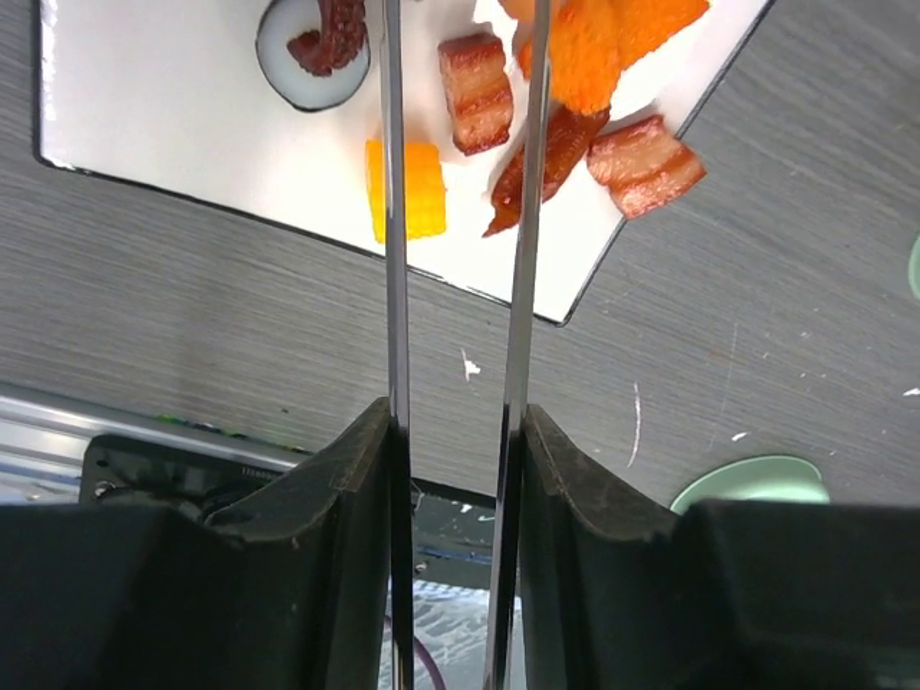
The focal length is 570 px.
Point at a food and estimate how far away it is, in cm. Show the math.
Position in the image: (477, 86)
Edges: (447, 99), (509, 87)
Span in pixels = sqrt((509 - 447)^2 + (99 - 87)^2) = 63 px
Real span ≈ 2.1 cm
Depth = focal length * real span / span in pixels = 570 * 2.1 / 63 = 19.0 cm
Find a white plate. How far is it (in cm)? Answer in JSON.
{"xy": [158, 99], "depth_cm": 18.6}
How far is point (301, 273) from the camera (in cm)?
25.7
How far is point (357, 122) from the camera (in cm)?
20.0
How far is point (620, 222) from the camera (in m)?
0.230
